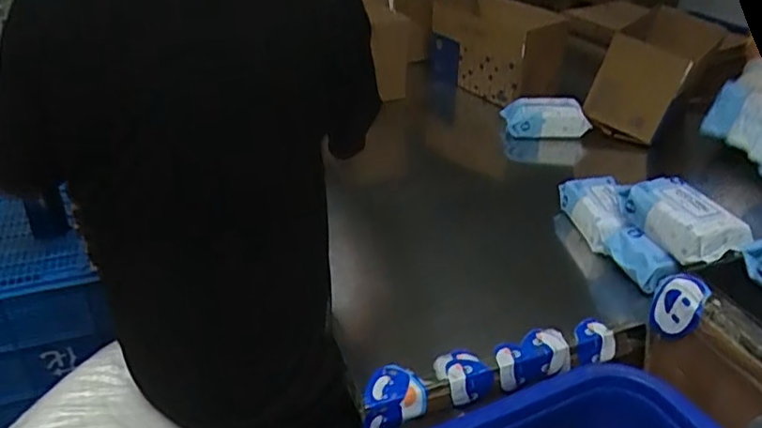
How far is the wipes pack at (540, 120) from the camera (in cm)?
135.6
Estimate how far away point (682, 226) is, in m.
0.876
